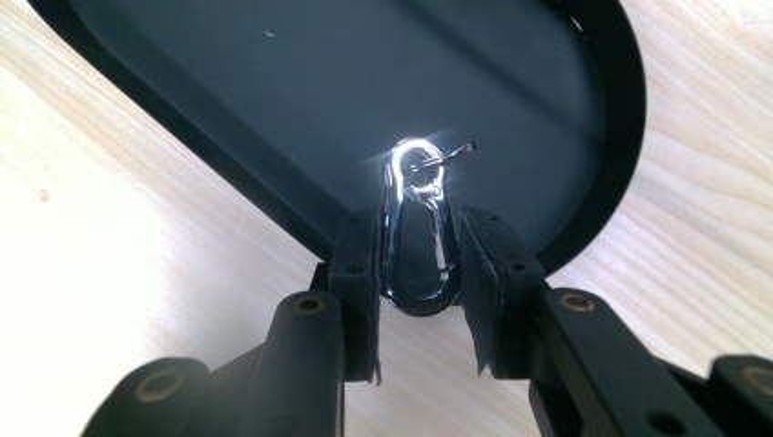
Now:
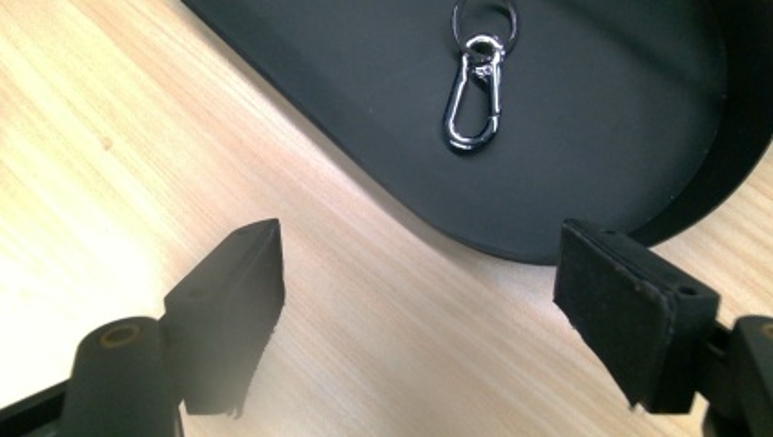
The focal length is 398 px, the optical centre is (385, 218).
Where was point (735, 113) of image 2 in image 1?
[609, 157]
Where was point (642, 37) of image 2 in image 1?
[535, 84]
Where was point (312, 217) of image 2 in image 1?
[247, 257]
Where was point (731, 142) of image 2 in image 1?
[604, 185]
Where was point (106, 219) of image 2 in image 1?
[53, 267]
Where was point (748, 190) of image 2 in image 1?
[623, 219]
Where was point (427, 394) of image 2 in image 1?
[359, 403]
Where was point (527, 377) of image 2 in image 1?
[443, 385]
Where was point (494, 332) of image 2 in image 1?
[414, 349]
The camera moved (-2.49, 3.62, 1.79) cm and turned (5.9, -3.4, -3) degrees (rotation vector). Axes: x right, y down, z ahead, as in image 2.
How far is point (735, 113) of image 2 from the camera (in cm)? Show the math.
Same point in image 1: (609, 157)
Lens distortion: small
With the camera's turn undone = (609, 157) rotated by (-5.9, 3.4, 3) degrees = (641, 210)
Parallax in y = 210 - 113 = 97 px
Pixels from centre = 210 - 218 = -8 px
Depth = (focal length * move down - pixels from centre * move ahead) / parallax = (398 * 3.62 - (-8) * 1.79) / 97 = (1440.76 - (-14.32)) / 97 = 1455.08 / 97 = 15.0 cm
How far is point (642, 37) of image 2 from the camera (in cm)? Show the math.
Same point in image 1: (535, 84)
Lens distortion: small
With the camera's turn undone = (535, 84) rotated by (-5.9, 3.4, 3) degrees = (564, 134)
Parallax in y = 134 - 37 = 97 px
Pixels from centre = 134 - 218 = -84 px
Depth = (focal length * move down - pixels from centre * move ahead) / parallax = (398 * 3.62 - (-84) * 1.79) / 97 = (1440.76 - (-150.36)) / 97 = 1591.12 / 97 = 16.4 cm
